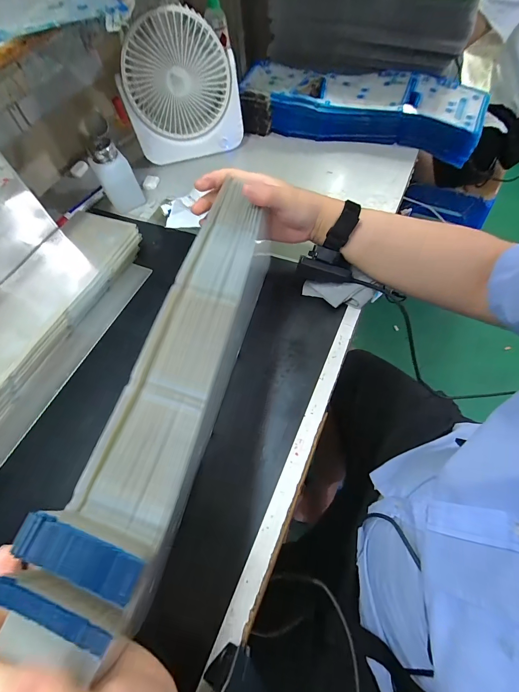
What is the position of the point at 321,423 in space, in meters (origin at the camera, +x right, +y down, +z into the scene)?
(0.070, 0.087, 0.350)

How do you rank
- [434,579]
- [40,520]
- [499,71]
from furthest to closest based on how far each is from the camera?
[499,71]
[434,579]
[40,520]

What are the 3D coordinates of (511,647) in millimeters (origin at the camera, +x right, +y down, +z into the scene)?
(159, 189, 195)

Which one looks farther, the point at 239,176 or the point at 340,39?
the point at 340,39

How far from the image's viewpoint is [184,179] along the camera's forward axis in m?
0.645

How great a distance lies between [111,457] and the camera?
228 mm

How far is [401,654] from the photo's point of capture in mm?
353

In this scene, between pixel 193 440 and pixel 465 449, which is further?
pixel 465 449

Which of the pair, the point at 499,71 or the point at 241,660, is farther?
the point at 499,71

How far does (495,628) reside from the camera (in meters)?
0.212

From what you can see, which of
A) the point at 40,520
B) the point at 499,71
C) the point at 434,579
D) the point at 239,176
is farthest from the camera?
the point at 499,71

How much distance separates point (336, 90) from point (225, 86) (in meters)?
0.224

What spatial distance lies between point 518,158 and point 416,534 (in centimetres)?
132.8

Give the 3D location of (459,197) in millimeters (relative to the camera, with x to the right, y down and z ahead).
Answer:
(721, -536, 1119)

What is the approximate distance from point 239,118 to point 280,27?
0.210 meters

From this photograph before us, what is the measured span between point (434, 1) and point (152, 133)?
0.542 m

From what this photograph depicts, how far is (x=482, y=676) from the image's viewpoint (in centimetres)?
20.2

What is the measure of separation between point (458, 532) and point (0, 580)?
33.2cm

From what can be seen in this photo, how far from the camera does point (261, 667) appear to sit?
0.397m

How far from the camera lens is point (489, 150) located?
3.335ft

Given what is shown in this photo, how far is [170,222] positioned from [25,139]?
32.6 cm

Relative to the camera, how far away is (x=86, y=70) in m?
0.643

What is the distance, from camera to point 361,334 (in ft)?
2.099
